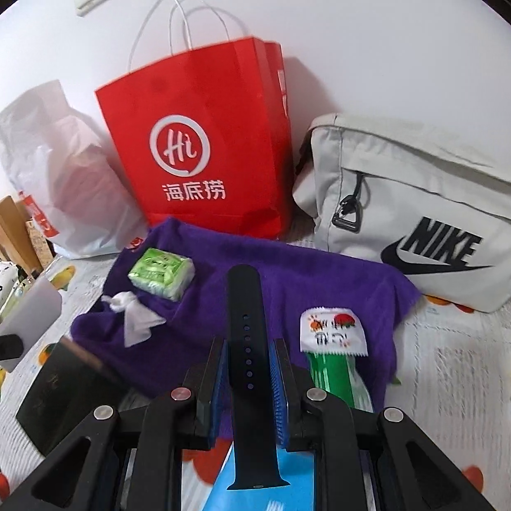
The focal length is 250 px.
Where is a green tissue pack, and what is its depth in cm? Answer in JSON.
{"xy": [161, 273], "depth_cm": 30.2}
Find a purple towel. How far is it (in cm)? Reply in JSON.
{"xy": [285, 281], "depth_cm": 30.1}
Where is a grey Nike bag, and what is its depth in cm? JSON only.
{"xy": [429, 231], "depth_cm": 20.8}
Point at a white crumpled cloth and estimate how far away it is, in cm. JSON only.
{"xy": [132, 314], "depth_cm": 27.3}
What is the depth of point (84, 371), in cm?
18.7
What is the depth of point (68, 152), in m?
0.275
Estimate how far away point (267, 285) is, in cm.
30.2
